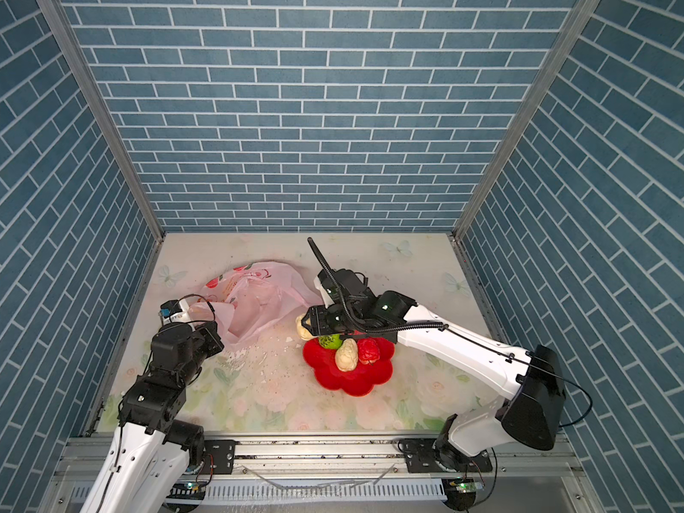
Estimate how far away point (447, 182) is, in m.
1.10
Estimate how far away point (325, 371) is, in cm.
88.0
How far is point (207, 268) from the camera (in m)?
1.12
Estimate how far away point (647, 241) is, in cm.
59.8
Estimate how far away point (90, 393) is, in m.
0.85
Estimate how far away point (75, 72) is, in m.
0.80
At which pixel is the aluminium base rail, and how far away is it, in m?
(528, 484), 0.763 m
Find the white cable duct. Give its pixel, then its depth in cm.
(411, 487), 71.8 cm
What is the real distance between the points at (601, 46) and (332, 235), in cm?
84.5
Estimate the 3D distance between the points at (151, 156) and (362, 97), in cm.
67.5
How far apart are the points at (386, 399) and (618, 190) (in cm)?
69.6
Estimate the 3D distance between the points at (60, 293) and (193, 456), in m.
0.49
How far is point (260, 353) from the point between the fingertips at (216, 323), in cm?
22.0
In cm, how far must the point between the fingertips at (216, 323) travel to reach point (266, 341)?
23.3
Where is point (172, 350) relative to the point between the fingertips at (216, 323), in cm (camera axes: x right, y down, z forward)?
-1.3, 0.0, -23.4
